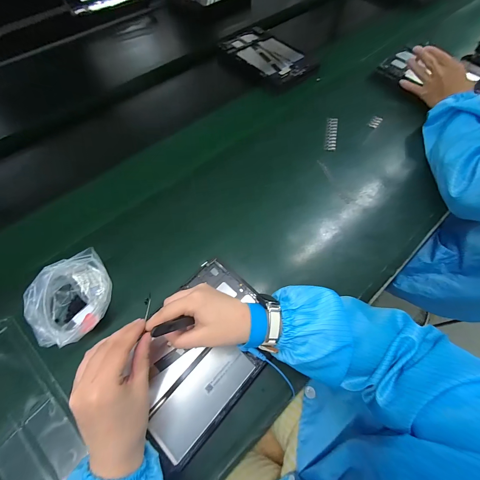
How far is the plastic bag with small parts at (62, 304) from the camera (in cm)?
33.8
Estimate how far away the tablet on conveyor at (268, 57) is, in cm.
62.7
